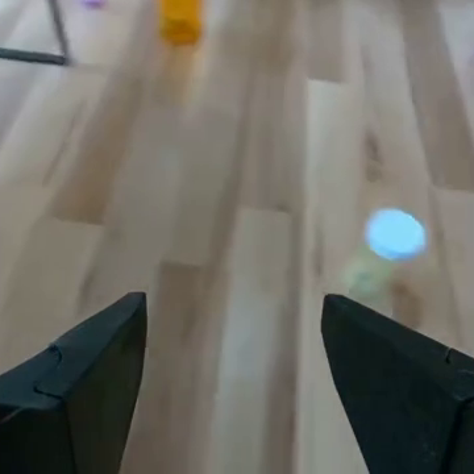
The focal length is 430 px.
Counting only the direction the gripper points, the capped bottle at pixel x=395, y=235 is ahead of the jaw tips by 10 centimetres.
